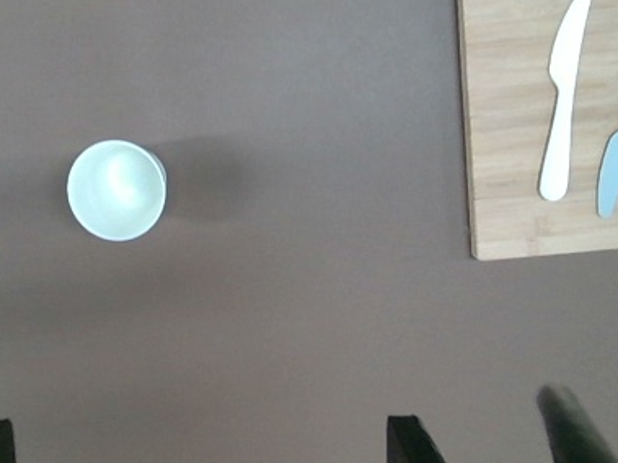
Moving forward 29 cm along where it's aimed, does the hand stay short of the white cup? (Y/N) Y
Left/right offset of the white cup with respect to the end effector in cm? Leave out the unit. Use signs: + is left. 9.3
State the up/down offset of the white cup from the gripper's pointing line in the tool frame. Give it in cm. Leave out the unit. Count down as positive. -3.1
